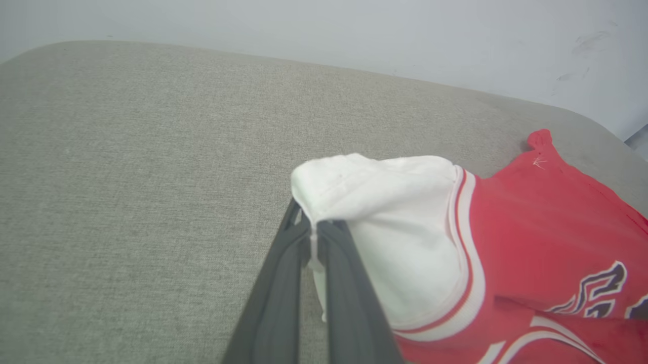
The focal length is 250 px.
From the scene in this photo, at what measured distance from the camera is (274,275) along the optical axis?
6.2cm

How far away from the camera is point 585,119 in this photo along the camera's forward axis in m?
0.489

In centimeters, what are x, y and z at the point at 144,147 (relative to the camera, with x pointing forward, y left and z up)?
(21.3, 15.9, 2.3)

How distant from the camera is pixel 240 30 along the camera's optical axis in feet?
1.673

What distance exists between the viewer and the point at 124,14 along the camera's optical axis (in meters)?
0.473

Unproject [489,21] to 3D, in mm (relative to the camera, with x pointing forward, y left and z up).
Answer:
(529, -364, 337)

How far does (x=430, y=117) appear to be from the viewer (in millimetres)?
335

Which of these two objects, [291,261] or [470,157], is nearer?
[291,261]

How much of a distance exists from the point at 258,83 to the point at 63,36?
1.732 ft

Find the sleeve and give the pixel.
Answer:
[385, 223]

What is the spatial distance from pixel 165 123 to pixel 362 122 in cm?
21.0

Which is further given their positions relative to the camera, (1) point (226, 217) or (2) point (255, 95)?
(2) point (255, 95)

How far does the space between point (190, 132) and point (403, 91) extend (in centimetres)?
30.2

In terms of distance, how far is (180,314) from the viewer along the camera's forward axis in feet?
0.474

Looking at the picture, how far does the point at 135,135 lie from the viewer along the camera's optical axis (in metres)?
0.221

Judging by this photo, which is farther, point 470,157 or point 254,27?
point 254,27

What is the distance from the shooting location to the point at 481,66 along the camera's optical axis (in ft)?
1.978

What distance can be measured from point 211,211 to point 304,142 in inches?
4.41
